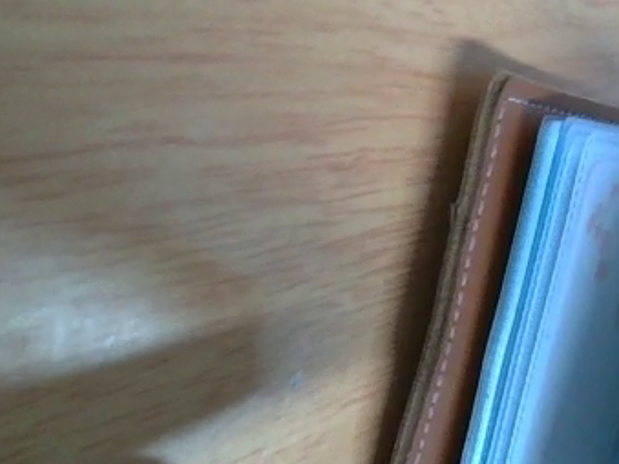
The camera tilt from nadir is 44 degrees.
